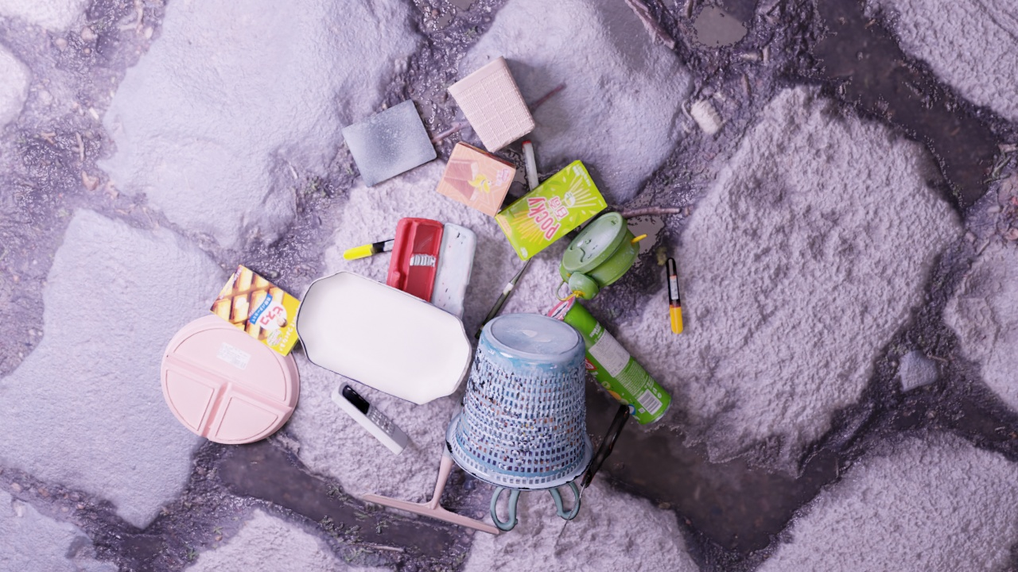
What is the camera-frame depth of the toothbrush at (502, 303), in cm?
116.6
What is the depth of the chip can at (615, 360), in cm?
116.1
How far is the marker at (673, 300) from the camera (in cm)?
116.5
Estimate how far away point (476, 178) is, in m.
1.04
